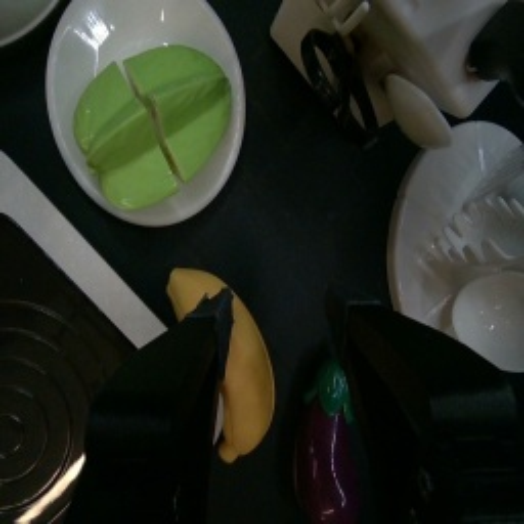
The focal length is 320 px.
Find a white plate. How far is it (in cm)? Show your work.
Location: (91, 35)
Edges: (50, 112), (244, 112)
Size in the image = 244 - 50 = 194 px
Actual size ≈ 9.9 cm
Distance from the camera = focal length * actual size / size in the image = 320 * 9.9 / 194 = 16.3 cm
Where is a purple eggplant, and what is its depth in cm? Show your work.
Location: (326, 475)
Edges: (294, 445), (351, 441)
Size in the image = sqrt((351 - 294)^2 + (445 - 441)^2) = 57 px
Actual size ≈ 3.4 cm
Distance from the camera = focal length * actual size / size in the image = 320 * 3.4 / 57 = 19.1 cm
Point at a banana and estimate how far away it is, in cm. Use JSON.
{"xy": [248, 385], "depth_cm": 17.3}
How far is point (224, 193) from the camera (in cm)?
19.5
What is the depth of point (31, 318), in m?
0.145
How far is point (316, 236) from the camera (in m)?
0.209
